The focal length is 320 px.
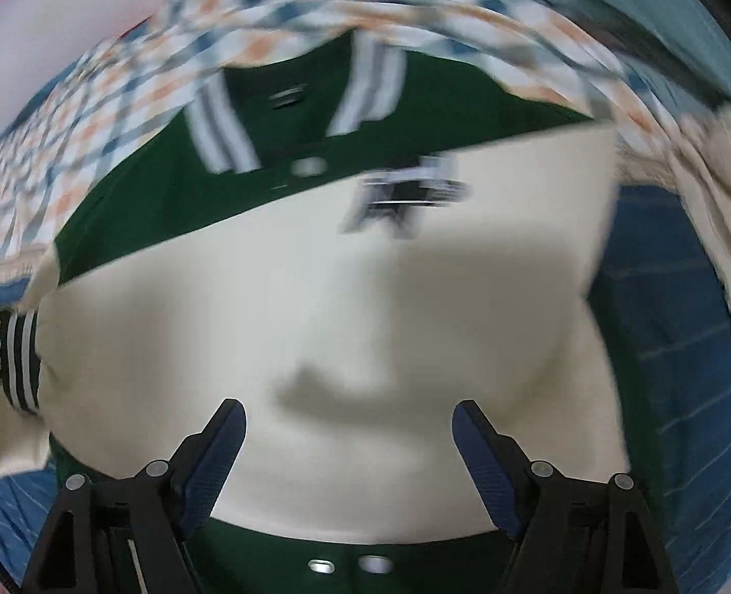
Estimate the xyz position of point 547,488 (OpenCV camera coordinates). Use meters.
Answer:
(0.047, 0.047, 0.059)

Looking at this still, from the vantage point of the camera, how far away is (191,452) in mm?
71

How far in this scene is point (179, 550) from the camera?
0.124ft

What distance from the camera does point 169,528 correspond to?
4.3 cm

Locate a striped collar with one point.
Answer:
(218,121)

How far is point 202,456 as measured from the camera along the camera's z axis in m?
0.07

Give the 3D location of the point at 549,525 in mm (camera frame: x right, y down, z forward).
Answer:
(42, 49, 47)

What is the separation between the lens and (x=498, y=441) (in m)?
0.08

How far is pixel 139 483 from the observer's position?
0.05 m

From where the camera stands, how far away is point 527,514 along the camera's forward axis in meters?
0.06

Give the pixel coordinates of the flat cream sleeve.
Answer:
(325,321)

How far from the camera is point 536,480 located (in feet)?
0.21
